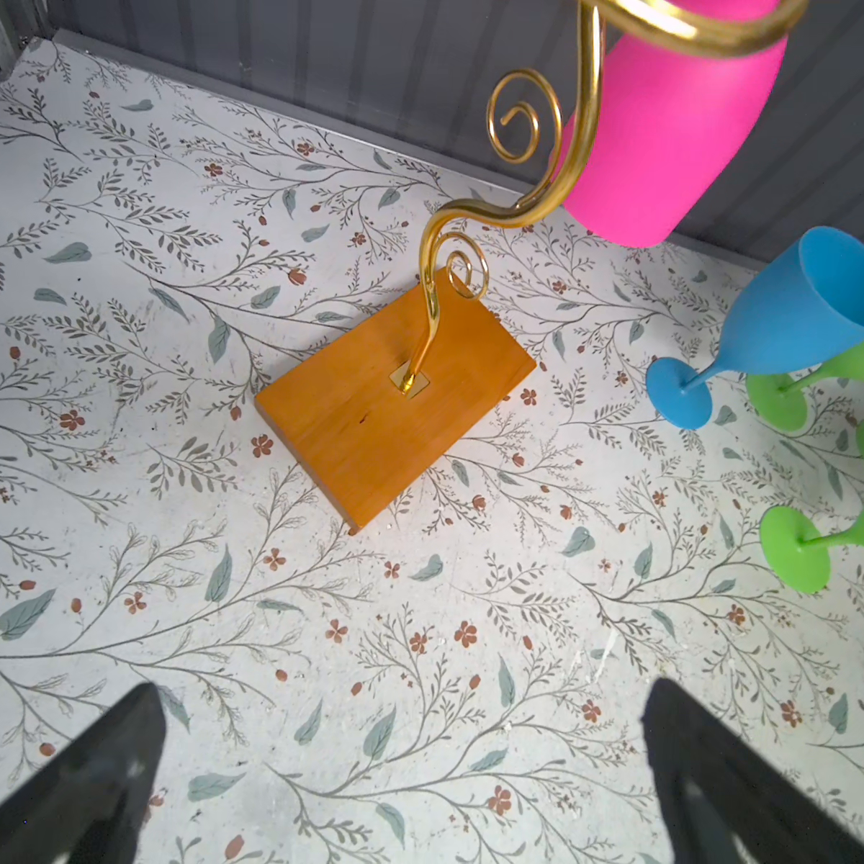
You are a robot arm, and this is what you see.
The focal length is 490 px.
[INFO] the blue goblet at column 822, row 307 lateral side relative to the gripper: right
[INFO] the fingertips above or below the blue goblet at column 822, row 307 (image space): below
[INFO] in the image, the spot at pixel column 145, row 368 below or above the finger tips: above
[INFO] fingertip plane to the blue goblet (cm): 26.2
